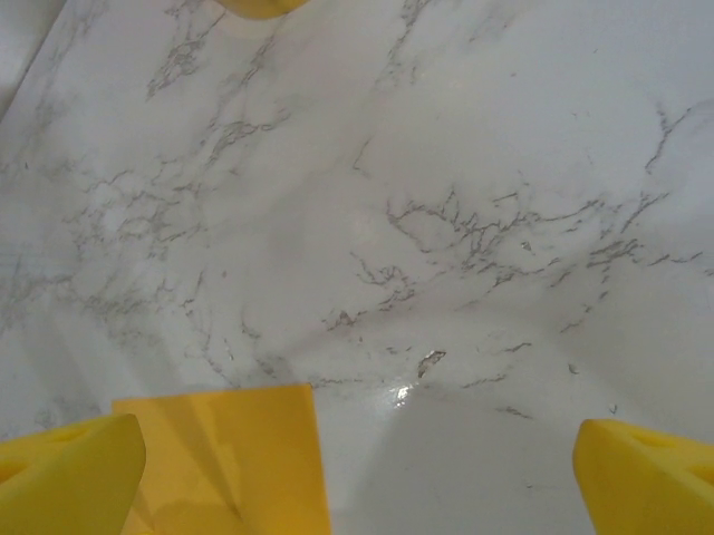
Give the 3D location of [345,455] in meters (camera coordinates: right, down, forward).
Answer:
(-0.005, 0.078, 0.185)

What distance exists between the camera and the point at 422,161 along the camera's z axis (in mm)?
168

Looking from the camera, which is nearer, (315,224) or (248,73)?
(315,224)

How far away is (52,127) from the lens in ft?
1.29

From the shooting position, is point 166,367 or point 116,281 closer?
point 166,367

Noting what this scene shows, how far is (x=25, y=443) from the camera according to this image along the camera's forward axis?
7.7cm

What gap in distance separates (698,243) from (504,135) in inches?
2.58

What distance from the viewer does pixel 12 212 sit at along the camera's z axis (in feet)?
1.48

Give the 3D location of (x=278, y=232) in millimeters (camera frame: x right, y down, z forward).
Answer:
(-38, -19, 214)

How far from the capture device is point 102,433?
0.265 feet

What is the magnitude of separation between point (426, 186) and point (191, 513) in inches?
8.84

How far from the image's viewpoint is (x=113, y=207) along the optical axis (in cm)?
31.7

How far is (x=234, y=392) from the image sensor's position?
22.9 cm

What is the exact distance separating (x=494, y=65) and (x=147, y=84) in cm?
24.2

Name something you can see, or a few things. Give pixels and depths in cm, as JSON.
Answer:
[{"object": "paper", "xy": [234, 457], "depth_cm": 22.8}]

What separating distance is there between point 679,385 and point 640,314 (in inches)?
0.82

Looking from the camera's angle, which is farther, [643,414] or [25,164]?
[25,164]

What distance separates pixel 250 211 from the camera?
226 mm
